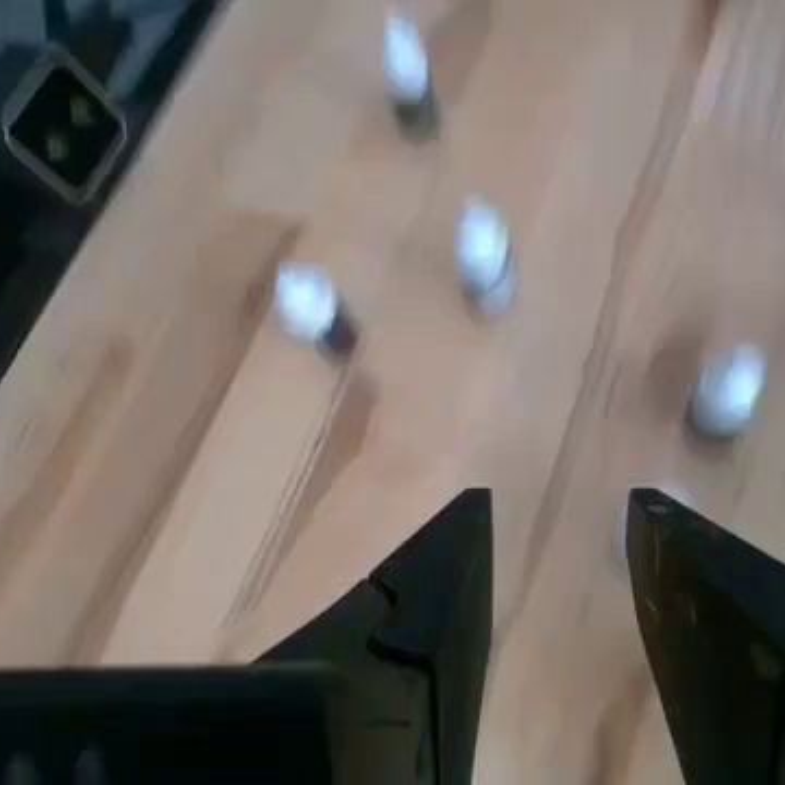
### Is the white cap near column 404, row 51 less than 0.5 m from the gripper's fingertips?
yes

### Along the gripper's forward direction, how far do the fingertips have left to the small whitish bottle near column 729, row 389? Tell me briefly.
About 0.098 m.

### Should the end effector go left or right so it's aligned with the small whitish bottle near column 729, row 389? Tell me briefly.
Right, judging by the image.

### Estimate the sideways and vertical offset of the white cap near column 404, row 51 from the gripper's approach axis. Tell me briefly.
Shift 0.047 m to the left and 0.084 m up.

